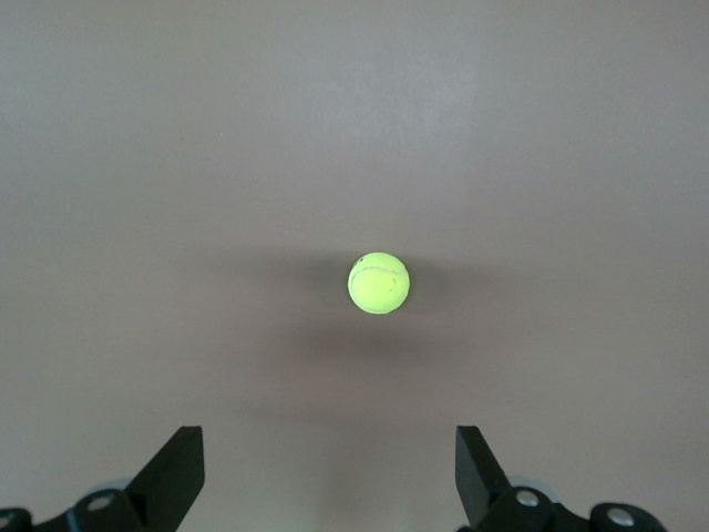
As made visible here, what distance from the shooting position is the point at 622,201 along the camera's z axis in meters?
0.456

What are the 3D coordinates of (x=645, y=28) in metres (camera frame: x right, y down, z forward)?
(0.281, -0.237, 0.417)

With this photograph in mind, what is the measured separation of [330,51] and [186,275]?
0.300 meters

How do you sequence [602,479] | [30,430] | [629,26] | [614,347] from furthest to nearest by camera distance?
[30,430] > [602,479] > [614,347] > [629,26]

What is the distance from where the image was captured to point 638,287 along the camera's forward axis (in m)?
0.477

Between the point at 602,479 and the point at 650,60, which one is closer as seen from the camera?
the point at 650,60

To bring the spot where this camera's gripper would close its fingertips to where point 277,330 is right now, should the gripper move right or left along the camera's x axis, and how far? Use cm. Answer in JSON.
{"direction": "left", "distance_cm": 8.7}

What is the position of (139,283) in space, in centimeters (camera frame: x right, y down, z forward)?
(-26.6, 1.5, 51.8)

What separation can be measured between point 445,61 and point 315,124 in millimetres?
149

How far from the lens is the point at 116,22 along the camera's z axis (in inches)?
17.74

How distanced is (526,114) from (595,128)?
0.072 meters

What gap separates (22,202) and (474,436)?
1.919 feet

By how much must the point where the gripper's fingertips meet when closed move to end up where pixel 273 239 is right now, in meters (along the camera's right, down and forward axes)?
(-0.087, -0.098, 0.330)

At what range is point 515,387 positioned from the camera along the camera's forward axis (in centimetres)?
51.5

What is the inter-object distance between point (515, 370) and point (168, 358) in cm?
42.7

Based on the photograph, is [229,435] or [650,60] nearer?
[650,60]

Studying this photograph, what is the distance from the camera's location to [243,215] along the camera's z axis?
49.0cm

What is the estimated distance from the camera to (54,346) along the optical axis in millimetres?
547

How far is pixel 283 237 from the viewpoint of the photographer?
0.493 metres

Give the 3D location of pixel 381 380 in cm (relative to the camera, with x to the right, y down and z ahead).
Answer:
(2.9, 13.4, 52.6)

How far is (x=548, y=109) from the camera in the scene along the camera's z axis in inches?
17.34

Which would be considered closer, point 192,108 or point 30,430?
point 192,108

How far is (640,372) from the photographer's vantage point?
0.499 metres

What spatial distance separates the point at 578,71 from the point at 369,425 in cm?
46.1

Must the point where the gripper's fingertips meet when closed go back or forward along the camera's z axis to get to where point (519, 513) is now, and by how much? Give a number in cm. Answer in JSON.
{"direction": "back", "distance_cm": 6.6}

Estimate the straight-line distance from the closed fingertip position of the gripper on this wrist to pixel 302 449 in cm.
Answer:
43.2

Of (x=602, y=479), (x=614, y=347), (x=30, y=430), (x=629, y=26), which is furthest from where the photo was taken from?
(x=30, y=430)
